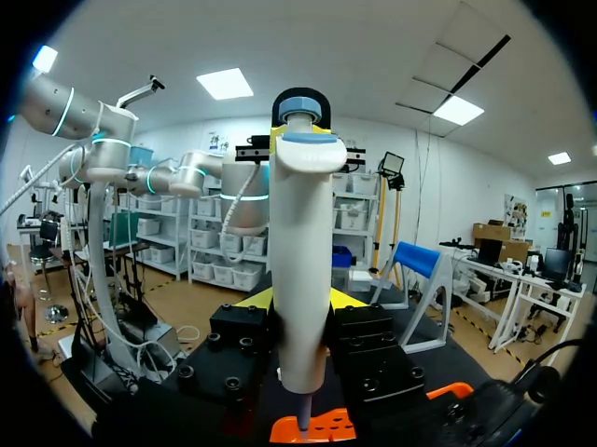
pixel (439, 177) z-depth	258cm
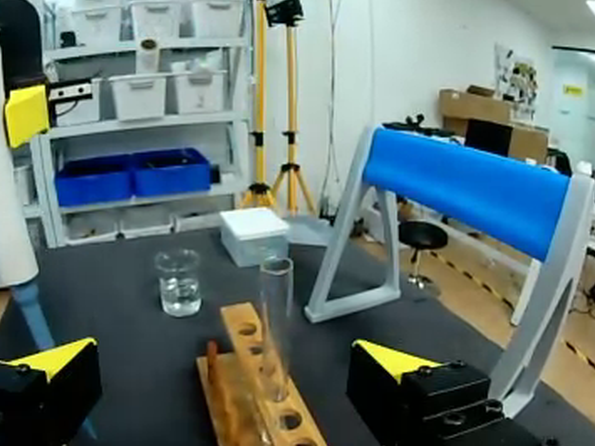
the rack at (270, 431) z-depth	23cm
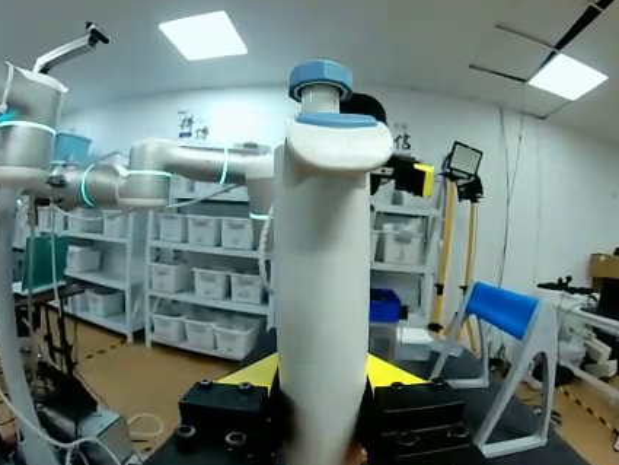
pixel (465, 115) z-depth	262cm
